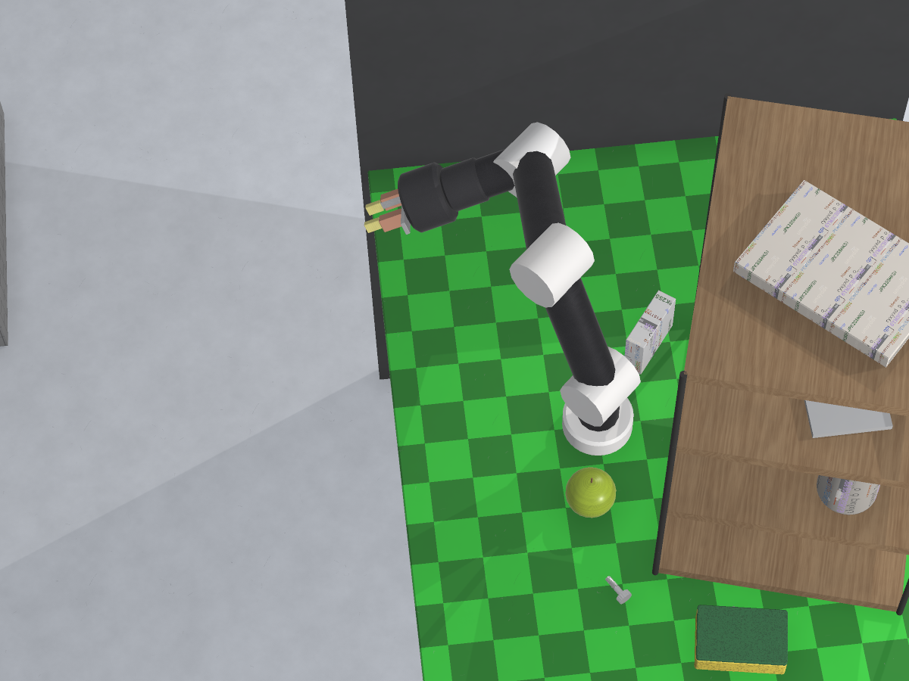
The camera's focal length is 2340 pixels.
1. Next, the distance between the box at pixel [650, 331] and the book at pixel [835, 271]. Answer in feet.
Estimated: 1.8 feet.
2. Say how much deeper the box at pixel [650, 331] sits than the book at pixel [835, 271]. Answer in feet.
Estimated 1.7 feet.
3. Tell which is farther away: point [869, 197] or point [686, 198].
Farther: point [686, 198]
4. How far is the bolt at pixel [621, 593] to the sponge at pixel [741, 639] in feet?
Close to 0.5 feet.
5. depth of the sponge at pixel [741, 639]
Answer in feet.
Roughly 9.6 feet.
6. camera to the bolt at pixel [621, 593] longer than camera to point [345, 580]? True or false?
False.
7. Check whether the distance from the camera to point [876, 585] exceeds 13 feet. True or false?
False.
